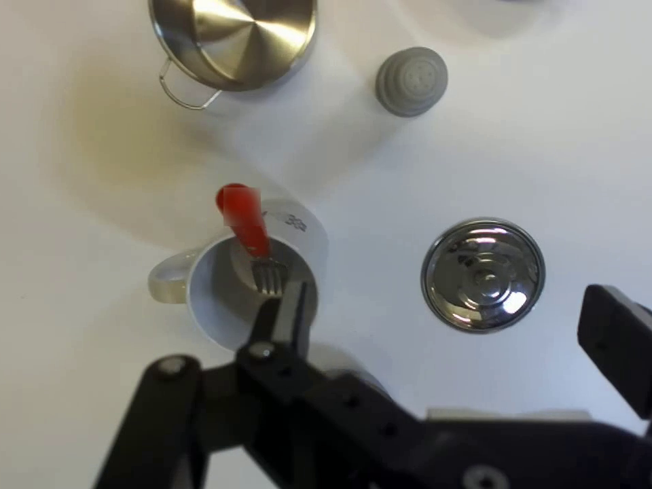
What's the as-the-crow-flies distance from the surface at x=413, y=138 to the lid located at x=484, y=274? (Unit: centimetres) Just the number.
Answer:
12.1
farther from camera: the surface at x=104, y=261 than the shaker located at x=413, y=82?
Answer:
Yep.
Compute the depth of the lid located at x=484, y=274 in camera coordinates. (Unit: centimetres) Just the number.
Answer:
38.8
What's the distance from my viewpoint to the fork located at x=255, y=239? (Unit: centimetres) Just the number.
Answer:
25.0
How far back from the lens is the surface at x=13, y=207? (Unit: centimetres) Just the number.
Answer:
40.4
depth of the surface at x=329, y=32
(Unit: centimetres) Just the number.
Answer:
35.5
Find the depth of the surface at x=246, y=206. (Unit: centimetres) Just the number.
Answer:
21.6
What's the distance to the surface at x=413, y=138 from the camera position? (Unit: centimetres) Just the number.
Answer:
36.8
